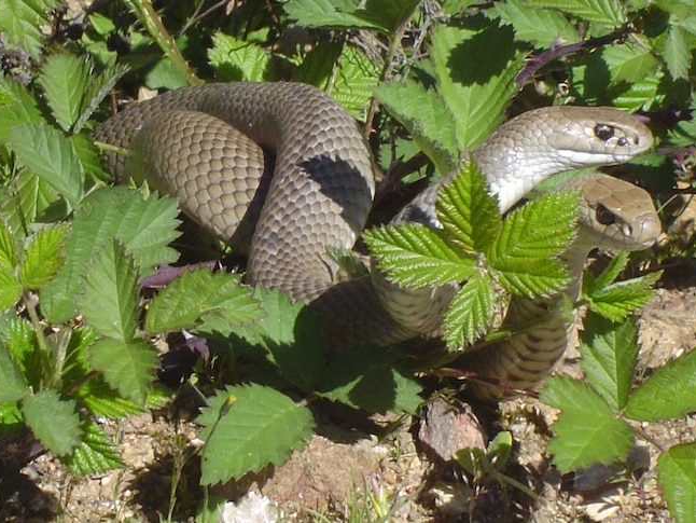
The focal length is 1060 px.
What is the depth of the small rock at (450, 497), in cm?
303.3
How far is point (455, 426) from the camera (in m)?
3.121
